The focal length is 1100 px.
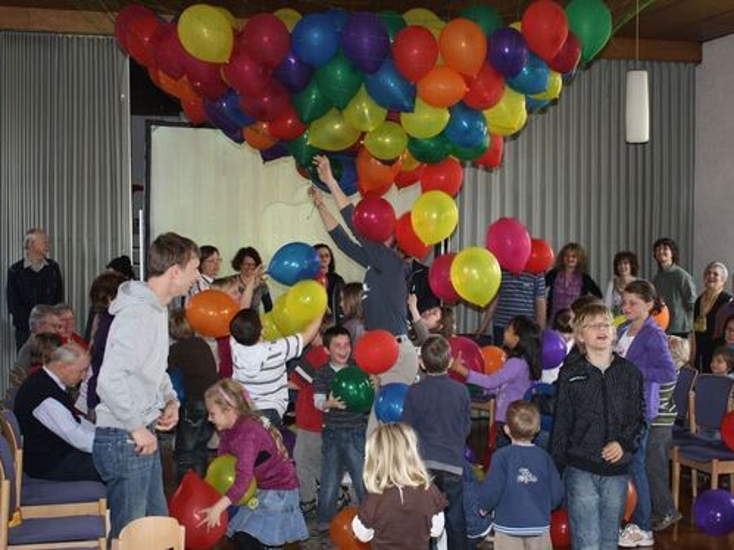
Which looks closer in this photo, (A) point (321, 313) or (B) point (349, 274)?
(A) point (321, 313)

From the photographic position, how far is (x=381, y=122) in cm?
607

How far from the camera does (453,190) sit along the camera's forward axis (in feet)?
22.0

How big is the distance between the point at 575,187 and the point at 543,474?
6.48 metres

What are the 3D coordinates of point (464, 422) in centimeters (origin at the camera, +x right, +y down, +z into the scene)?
(44, 68, 504)

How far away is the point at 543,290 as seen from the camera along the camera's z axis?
27.6 ft

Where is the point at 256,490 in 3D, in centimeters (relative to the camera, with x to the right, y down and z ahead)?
(-47, 92, 474)

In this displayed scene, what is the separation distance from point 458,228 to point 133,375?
6980mm

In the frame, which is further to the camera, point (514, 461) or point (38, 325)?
point (38, 325)

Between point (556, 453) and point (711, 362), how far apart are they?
3.85 meters

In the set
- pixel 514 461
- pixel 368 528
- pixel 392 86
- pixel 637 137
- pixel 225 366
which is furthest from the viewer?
pixel 637 137

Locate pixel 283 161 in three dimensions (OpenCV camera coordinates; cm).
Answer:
(-77, -104, 1011)

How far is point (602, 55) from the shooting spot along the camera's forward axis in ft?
35.0

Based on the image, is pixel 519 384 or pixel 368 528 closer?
pixel 368 528

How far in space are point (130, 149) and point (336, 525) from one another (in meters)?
5.40

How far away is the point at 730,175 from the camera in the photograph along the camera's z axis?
1045 centimetres

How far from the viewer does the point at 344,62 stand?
5753 mm

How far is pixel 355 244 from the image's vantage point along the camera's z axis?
19.3 feet

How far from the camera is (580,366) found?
14.4 feet

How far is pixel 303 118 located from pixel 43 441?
222 centimetres

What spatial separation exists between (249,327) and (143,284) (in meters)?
1.73

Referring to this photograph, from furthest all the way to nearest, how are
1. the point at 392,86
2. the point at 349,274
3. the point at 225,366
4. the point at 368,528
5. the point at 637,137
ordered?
1. the point at 349,274
2. the point at 637,137
3. the point at 225,366
4. the point at 392,86
5. the point at 368,528

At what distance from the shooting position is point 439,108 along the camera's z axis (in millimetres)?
5800
